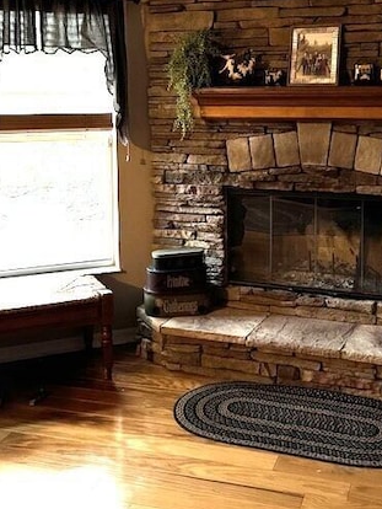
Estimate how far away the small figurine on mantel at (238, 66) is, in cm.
392.6
